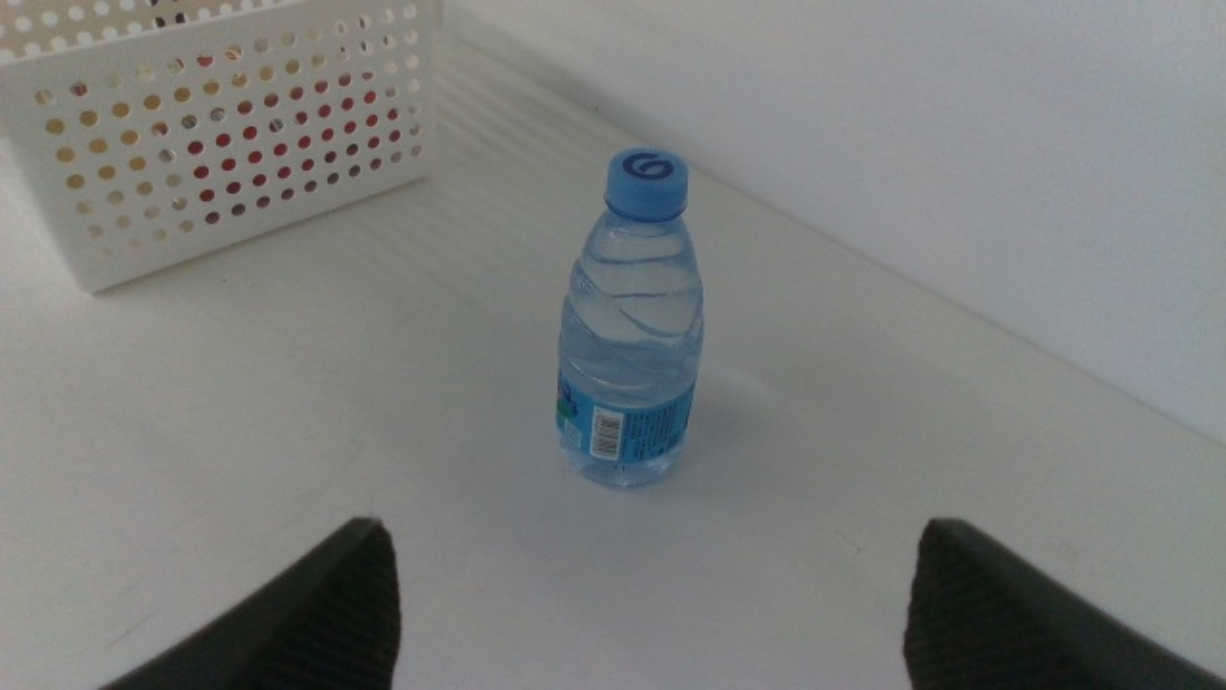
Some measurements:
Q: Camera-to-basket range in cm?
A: About 46.3 centimeters.
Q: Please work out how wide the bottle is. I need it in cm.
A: 6.0 centimeters
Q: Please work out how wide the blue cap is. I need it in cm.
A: Around 3.0 centimeters, I'd say.
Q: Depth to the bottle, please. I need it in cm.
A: 35.4 centimeters.
